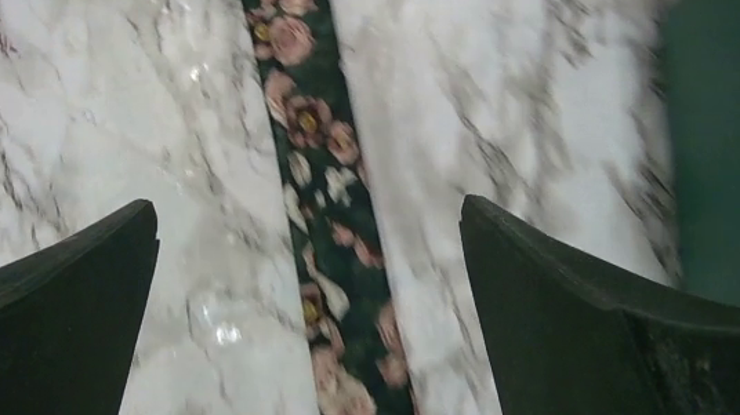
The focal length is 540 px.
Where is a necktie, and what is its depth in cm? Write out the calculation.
Pixel: (358, 357)
Endpoints: (276, 151), (356, 134)
Size in the image = sqrt((356 - 276)^2 + (151 - 134)^2) = 82 px
Actual size ≈ 3.9 cm
Distance = focal length * actual size / size in the image = 540 * 3.9 / 82 = 25.7 cm
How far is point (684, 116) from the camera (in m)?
0.234
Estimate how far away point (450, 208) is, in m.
0.257
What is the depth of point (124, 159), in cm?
26.7
